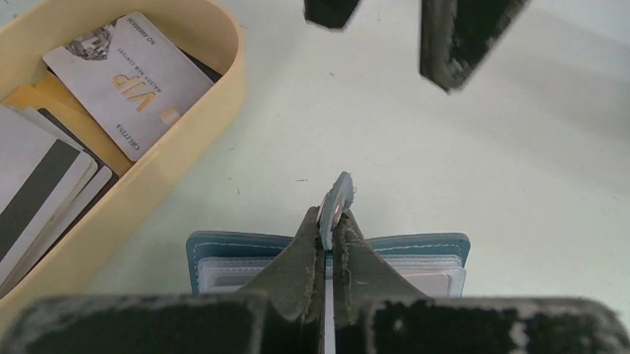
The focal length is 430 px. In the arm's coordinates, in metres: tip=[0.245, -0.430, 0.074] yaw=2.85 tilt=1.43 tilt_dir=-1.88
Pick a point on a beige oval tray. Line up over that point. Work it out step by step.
Beige oval tray: at (229, 45)
Going straight down, the gripper lands at: (316, 272)
Error right in the picture ≈ -0.052 m
Error up in the picture ≈ 0.106 m
Picture right, in the arm's axes = (cos(yaw), sin(yaw)) = (cos(2.85), sin(2.85)) = (-0.958, 0.287)
Picture up, in the arm's axes = (-sin(yaw), cos(yaw)) = (-0.287, -0.958)
Move = error right · picture right + error up · picture up = -0.052 · (-0.958, 0.287) + 0.106 · (-0.287, -0.958) = (0.019, -0.116) m
Goal = tip + move = (0.245, -0.430) + (0.019, -0.116) = (0.264, -0.546) m
Distance to move = √(0.019² + (-0.116)²) = 0.118 m
Lined up to begin with (within 0.02 m)? 0.118 ≥ 0.02, so no
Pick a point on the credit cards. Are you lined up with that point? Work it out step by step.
Credit cards: at (2, 184)
Going straight down, the gripper lands at: (316, 272)
Error right in the picture ≈ -0.135 m
Error up in the picture ≈ 0.022 m
Picture right, in the arm's axes = (cos(yaw), sin(yaw)) = (cos(2.85), sin(2.85)) = (-0.958, 0.287)
Picture up, in the arm's axes = (-sin(yaw), cos(yaw)) = (-0.287, -0.958)
Move = error right · picture right + error up · picture up = -0.135 · (-0.958, 0.287) + 0.022 · (-0.287, -0.958) = (0.123, -0.060) m
Goal = tip + move = (0.245, -0.430) + (0.123, -0.060) = (0.368, -0.490) m
Distance to move = √(0.123² + (-0.060)²) = 0.137 m
Lined up (within 0.02 m)? 0.137 ≥ 0.02, so no
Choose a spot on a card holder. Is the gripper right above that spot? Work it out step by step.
Card holder: at (414, 249)
Going straight down, the gripper lands at: (316, 272)
Error right in the picture ≈ 0.030 m
Error up in the picture ≈ -0.009 m, after correcting for the viewing angle (in raw pixels, the point is above the landing spot)
Picture right, in the arm's axes = (cos(yaw), sin(yaw)) = (cos(2.85), sin(2.85)) = (-0.958, 0.287)
Picture up, in the arm's axes = (-sin(yaw), cos(yaw)) = (-0.287, -0.958)
Move = error right · picture right + error up · picture up = 0.030 · (-0.958, 0.287) + (-0.009) · (-0.287, -0.958) = (-0.026, 0.017) m
Goal = tip + move = (0.245, -0.430) + (-0.026, 0.017) = (0.219, -0.413) m
Distance to move = √((-0.026)² + 0.017²) = 0.031 m
Lined up (within 0.02 m)? 0.031 ≥ 0.02, so no
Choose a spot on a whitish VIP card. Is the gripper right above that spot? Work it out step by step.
Whitish VIP card: at (126, 80)
Going straight down, the gripper lands at: (316, 272)
Error right in the picture ≈ -0.101 m
Error up in the picture ≈ 0.087 m
Picture right, in the arm's axes = (cos(yaw), sin(yaw)) = (cos(2.85), sin(2.85)) = (-0.958, 0.287)
Picture up, in the arm's axes = (-sin(yaw), cos(yaw)) = (-0.287, -0.958)
Move = error right · picture right + error up · picture up = -0.101 · (-0.958, 0.287) + 0.087 · (-0.287, -0.958) = (0.072, -0.112) m
Goal = tip + move = (0.245, -0.430) + (0.072, -0.112) = (0.317, -0.542) m
Distance to move = √(0.072² + (-0.112)²) = 0.133 m
Lined up (within 0.02 m)? 0.133 ≥ 0.02, so no
